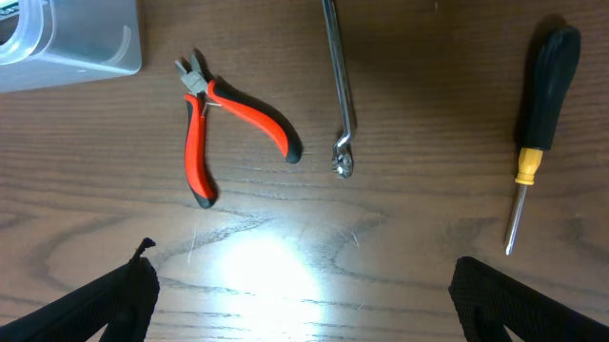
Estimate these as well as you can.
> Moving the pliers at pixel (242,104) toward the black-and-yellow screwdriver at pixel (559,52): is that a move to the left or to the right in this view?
Right
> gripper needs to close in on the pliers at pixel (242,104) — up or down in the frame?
Up
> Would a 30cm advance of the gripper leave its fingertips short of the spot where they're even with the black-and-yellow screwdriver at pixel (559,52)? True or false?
False
